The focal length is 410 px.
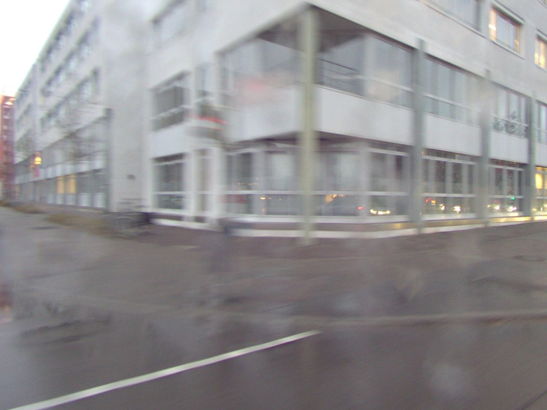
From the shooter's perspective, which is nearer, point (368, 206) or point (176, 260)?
point (176, 260)

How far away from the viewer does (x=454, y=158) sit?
674 inches

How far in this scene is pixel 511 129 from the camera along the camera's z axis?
2364 centimetres

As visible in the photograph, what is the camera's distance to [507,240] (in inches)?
510

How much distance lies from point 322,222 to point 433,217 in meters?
5.30

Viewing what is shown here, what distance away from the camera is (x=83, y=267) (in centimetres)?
897

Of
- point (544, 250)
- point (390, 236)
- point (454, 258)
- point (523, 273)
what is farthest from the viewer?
point (390, 236)

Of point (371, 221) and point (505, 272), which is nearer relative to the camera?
point (505, 272)

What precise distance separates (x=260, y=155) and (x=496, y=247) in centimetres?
793

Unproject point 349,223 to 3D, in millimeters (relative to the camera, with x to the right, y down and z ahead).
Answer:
(2533, 596, 13454)

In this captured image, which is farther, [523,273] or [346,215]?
[346,215]

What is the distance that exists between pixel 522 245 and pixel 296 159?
7.43 m

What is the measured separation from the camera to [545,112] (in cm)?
2316

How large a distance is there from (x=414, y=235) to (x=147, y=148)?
14.6 meters

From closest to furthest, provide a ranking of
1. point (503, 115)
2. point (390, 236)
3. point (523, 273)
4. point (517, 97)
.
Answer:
point (523, 273) < point (390, 236) < point (503, 115) < point (517, 97)

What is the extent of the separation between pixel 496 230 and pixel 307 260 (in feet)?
33.6

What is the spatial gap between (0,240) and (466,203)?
1809 centimetres

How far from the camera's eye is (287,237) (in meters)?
13.3

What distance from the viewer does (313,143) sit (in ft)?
46.9

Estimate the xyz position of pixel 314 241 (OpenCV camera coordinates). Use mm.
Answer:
(1216, 1044, 12005)

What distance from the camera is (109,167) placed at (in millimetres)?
28879

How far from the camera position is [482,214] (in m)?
18.6

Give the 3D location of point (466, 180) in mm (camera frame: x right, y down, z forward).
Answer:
(8604, -1057, 17731)
